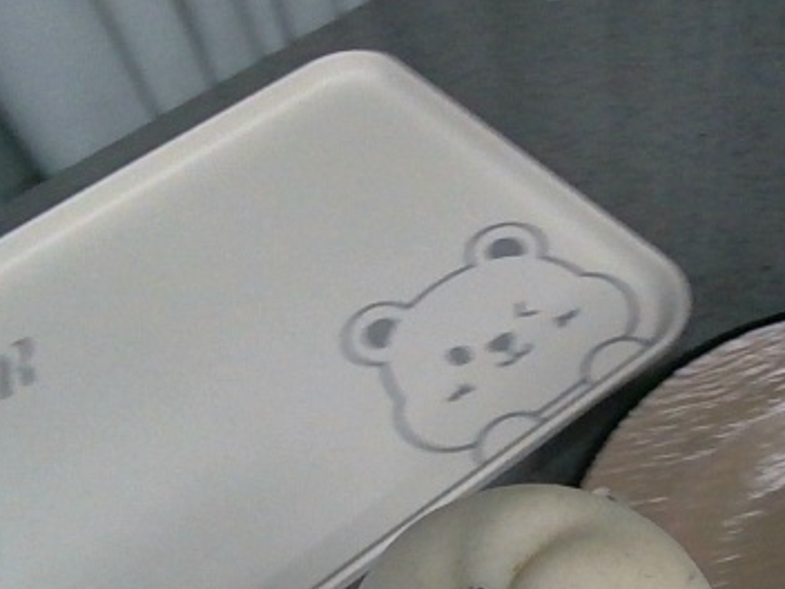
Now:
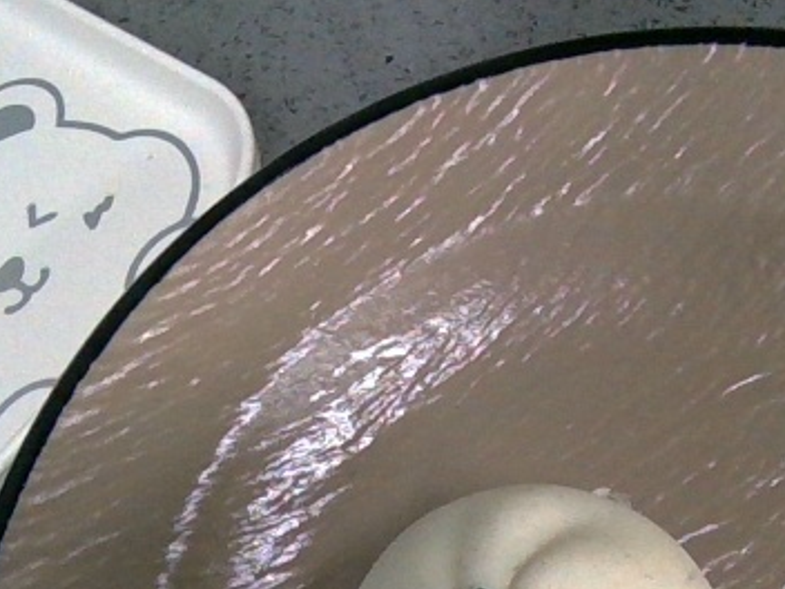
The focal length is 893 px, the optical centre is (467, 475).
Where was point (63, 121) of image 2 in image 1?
[544, 256]
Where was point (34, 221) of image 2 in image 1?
[521, 313]
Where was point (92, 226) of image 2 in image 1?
[561, 325]
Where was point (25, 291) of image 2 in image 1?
[513, 355]
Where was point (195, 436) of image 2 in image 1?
[679, 463]
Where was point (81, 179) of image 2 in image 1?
[555, 294]
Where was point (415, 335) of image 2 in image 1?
out of view
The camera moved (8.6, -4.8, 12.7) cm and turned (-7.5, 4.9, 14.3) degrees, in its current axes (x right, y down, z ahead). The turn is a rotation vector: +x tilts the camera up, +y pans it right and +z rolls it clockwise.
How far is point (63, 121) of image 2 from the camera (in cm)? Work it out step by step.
In image 1: (544, 256)
Lens distortion: small
Corrected for the turn = (544, 256) rotated by (7.5, -4.9, -14.3) degrees = (396, 125)
Shift in x = 396 - 63 = 333 px
Pixels from centre = 396 - 467 = -71 px
Depth = (focal length · move right - pixels from centre · move ahead) / shift = (893 · 8.6 - (-71) · 12.7) / 333 = (7679.8 - (-901.7)) / 333 = 8581.5 / 333 = 25.8 cm
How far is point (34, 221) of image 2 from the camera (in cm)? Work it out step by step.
In image 1: (521, 313)
Lens distortion: small
Corrected for the turn = (521, 313) rotated by (7.5, -4.9, -14.3) degrees = (388, 191)
Shift in x = 388 - 34 = 354 px
Pixels from centre = 388 - 467 = -79 px
Depth = (focal length · move right - pixels from centre · move ahead) / shift = (893 · 8.6 - (-79) · 12.7) / 354 = (7679.8 - (-1003.3)) / 354 = 8683.1 / 354 = 24.5 cm
